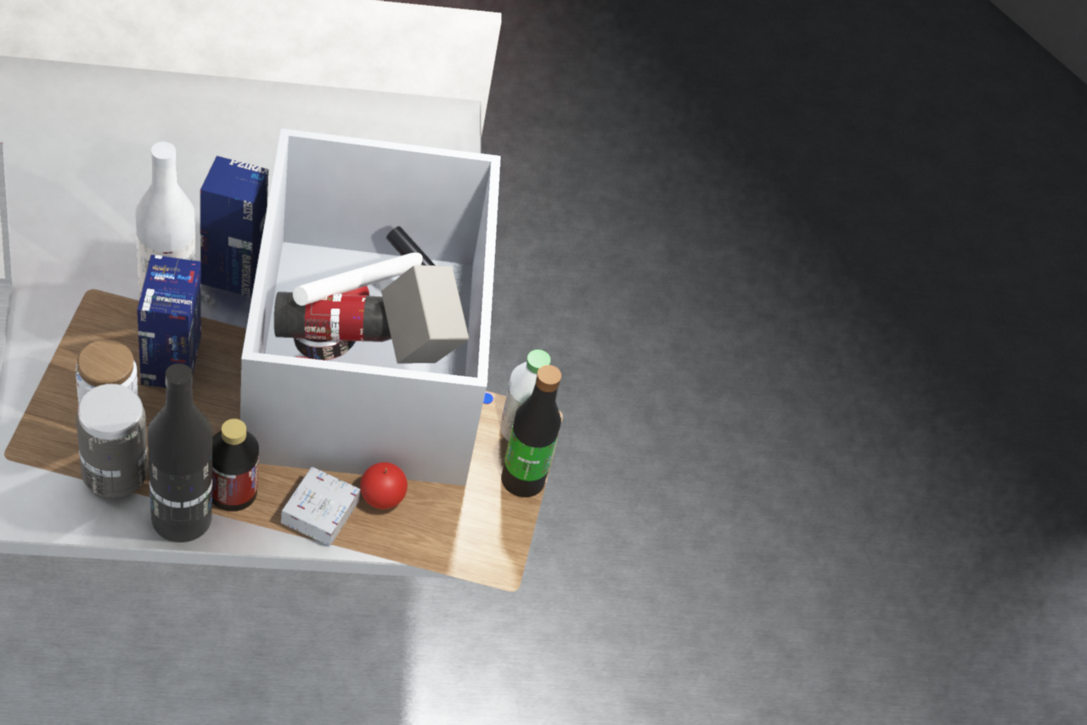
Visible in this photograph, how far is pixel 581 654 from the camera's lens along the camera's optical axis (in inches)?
118.04

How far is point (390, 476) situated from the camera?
88.40 inches

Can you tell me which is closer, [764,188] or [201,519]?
[201,519]

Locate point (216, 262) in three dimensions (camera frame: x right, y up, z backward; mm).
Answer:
(-454, 138, -2422)

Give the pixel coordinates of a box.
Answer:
(320,506)

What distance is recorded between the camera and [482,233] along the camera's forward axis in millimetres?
2403

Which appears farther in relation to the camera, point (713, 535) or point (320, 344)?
point (713, 535)

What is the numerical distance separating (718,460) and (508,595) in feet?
1.688

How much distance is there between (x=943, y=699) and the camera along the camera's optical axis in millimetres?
3052

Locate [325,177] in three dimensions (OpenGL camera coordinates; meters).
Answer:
(-0.302, 0.258, -2.424)

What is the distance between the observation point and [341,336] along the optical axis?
2259 mm

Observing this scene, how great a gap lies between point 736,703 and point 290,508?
107.9 centimetres

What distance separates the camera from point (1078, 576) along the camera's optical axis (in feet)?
10.693

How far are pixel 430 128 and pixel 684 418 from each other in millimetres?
900

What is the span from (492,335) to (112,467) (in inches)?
52.01

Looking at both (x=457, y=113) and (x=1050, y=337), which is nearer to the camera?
(x=457, y=113)

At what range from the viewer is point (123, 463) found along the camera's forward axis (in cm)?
216.9

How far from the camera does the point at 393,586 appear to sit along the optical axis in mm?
3025
